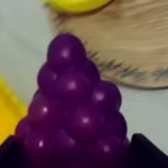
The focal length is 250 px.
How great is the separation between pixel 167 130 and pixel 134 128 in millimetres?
51

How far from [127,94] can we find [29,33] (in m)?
0.196

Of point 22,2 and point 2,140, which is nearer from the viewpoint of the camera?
point 2,140

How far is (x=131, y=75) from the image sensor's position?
14.47 inches

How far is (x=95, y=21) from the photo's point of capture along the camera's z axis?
0.400 metres

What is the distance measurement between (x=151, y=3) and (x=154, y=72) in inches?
4.76

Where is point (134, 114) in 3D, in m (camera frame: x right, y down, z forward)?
(0.077, 0.045, 0.369)

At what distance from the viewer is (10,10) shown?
43.6 cm

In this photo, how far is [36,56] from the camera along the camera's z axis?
16.13 inches

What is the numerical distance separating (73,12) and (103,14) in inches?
1.95

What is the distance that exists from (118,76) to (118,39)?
64 mm

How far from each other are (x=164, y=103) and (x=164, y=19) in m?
0.137

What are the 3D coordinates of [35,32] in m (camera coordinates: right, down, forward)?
(-0.084, -0.089, 0.419)

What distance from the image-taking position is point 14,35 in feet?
1.393

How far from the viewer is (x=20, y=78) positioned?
408mm

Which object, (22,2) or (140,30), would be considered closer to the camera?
(140,30)

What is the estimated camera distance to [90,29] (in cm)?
39.7

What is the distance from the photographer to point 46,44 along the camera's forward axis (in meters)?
0.411

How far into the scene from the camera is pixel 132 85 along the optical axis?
1.193 feet

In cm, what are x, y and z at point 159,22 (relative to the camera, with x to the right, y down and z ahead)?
(12.4, -9.9, 38.3)

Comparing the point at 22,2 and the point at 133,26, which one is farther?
the point at 22,2
